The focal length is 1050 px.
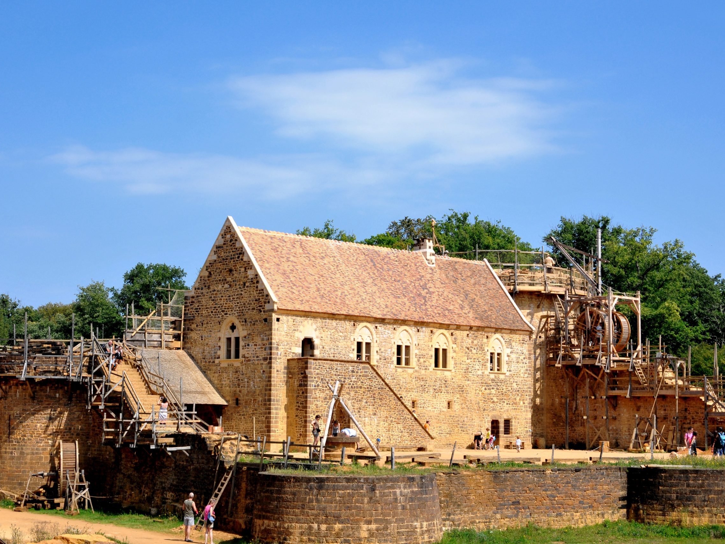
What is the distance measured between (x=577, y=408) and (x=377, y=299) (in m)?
13.4

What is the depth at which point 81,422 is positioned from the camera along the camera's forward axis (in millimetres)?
42078

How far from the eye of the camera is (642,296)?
2808 inches

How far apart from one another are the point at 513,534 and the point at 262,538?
8.33 meters

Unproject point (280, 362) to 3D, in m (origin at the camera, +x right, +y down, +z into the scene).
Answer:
(-3.31, 3.66, 42.59)

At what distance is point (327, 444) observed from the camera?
3746 centimetres

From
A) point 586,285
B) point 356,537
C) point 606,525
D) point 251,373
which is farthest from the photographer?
point 586,285

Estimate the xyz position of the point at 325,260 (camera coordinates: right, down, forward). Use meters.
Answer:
(-1.69, -0.55, 47.92)

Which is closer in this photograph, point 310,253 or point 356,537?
point 356,537

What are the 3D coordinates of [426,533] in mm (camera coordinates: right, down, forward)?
(1957, 7990, 32177)

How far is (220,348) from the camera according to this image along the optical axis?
4485cm

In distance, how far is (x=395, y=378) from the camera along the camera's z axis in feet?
152

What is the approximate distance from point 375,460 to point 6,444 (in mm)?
16090

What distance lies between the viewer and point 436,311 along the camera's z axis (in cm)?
4904

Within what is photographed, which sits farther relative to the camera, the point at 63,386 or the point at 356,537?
the point at 63,386

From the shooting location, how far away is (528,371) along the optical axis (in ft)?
173

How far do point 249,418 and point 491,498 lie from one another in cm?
1201

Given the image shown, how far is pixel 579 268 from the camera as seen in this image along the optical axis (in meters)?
56.4

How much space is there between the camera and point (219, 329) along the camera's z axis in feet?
148

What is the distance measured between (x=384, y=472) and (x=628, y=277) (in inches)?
1705

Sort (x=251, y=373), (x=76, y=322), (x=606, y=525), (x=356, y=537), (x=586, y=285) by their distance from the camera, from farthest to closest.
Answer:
(x=76, y=322), (x=586, y=285), (x=251, y=373), (x=606, y=525), (x=356, y=537)

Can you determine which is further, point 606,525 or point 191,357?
point 191,357

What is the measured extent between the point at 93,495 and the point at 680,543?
870 inches
